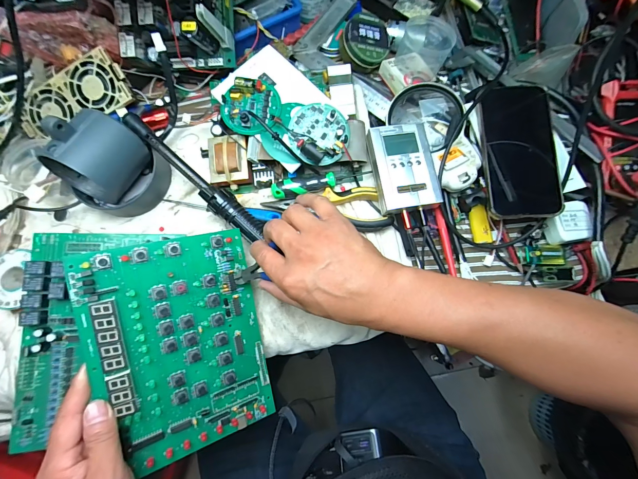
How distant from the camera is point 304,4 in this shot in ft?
1.407

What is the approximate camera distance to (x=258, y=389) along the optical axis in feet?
1.145

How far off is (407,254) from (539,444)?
99.3 centimetres

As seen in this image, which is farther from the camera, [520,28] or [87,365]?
[520,28]

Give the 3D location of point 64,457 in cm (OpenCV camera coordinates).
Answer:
(-20.4, 17.4, 24.5)

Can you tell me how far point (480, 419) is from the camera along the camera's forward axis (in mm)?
1006

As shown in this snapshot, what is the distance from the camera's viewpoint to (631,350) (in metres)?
0.209

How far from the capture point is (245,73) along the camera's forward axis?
1.222 ft

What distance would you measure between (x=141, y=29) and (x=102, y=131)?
13.5 centimetres

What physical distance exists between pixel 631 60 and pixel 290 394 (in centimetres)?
110.9

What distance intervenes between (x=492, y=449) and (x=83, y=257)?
1.248 m

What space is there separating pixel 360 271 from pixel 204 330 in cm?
18.2

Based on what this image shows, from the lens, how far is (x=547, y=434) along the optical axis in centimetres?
86.2

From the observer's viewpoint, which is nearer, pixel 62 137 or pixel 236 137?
pixel 62 137

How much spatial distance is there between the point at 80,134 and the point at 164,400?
28.2 cm

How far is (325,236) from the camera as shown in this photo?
0.260 m

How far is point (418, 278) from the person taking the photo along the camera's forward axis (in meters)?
0.262

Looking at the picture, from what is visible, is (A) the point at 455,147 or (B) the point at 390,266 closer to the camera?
(B) the point at 390,266

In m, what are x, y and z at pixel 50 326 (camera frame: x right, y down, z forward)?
(-0.291, 0.094, 0.331)

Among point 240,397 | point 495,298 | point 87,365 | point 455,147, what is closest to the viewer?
point 495,298

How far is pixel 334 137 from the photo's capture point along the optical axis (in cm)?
36.4

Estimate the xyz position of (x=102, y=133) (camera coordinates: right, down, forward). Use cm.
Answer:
(-22.9, -11.2, 32.4)

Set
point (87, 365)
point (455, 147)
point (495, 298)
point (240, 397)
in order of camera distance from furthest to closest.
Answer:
point (455, 147) → point (240, 397) → point (87, 365) → point (495, 298)
